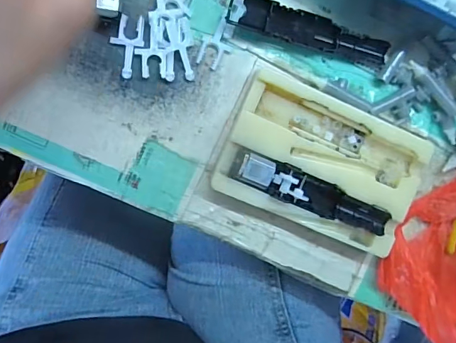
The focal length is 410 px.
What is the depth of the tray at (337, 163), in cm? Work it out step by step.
Endpoints: (230, 128), (411, 203)
Actual span ≈ 13.8 cm
Span in the image = sqrt((411 - 230)^2 + (203 - 128)^2) = 196 px
Depth = focal length * actual span / span in the image = 410 * 13.8 / 196 = 28.9 cm
